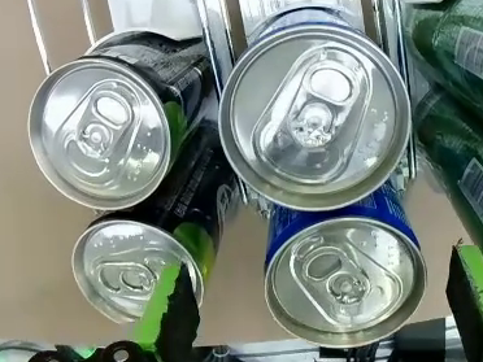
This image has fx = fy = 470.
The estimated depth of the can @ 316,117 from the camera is 12 cm.
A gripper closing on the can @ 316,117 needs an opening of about 5 cm.
